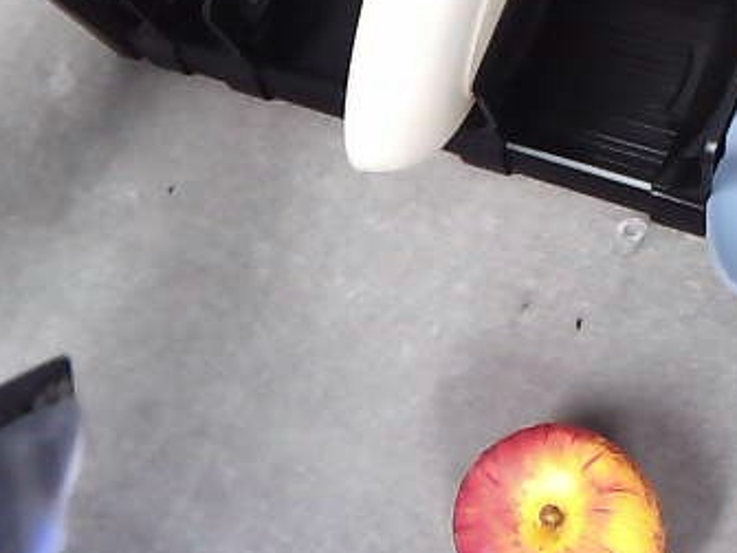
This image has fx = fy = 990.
Q: How far are the fingers' ends from the apple at (559, 532)? [centimetres] Format: JSON
A: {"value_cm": 21.5}
